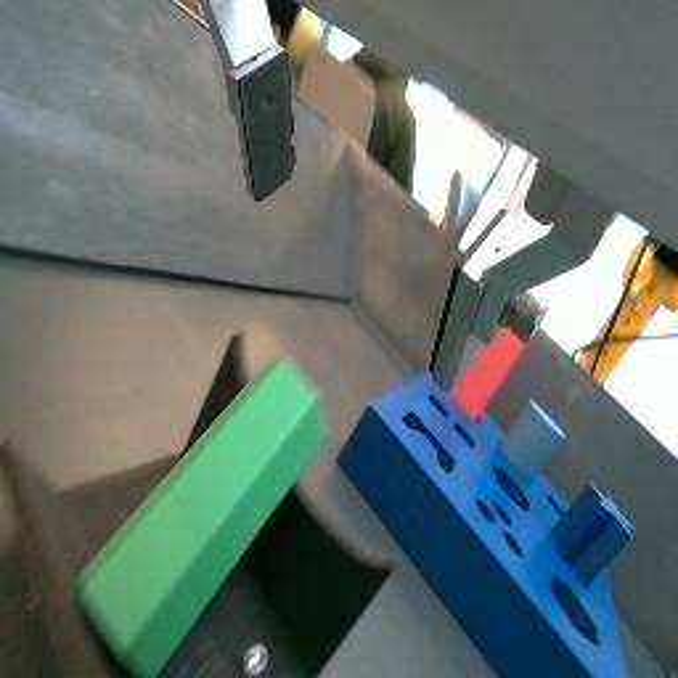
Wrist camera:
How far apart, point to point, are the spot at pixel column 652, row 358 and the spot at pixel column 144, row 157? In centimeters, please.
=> about 198.0 centimeters
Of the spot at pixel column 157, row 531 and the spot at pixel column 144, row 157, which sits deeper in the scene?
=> the spot at pixel column 144, row 157
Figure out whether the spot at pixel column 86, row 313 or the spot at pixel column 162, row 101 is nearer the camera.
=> the spot at pixel column 86, row 313
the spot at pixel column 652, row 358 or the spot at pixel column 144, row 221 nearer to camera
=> the spot at pixel column 144, row 221
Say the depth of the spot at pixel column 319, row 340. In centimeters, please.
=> about 48.8 centimeters
